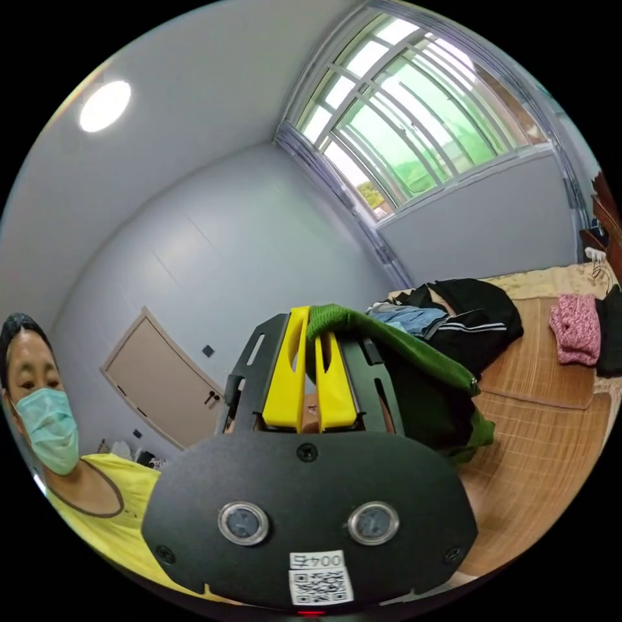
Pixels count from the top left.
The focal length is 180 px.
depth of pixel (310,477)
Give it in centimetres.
approximately 3.9 cm
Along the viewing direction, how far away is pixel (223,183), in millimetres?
approximately 1793 mm
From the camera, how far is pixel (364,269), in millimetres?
approximately 2572 mm
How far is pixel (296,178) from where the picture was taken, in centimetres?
approximately 222.9 cm
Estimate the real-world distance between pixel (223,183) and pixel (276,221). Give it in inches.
approximately 35.1 in
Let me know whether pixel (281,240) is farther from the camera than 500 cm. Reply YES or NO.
NO
